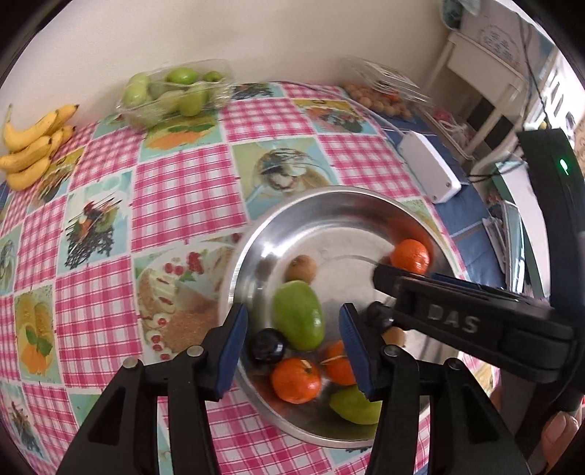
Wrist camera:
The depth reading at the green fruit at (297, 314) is 16 cm.
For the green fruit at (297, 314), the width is 4 cm.
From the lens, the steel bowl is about 23 cm away.
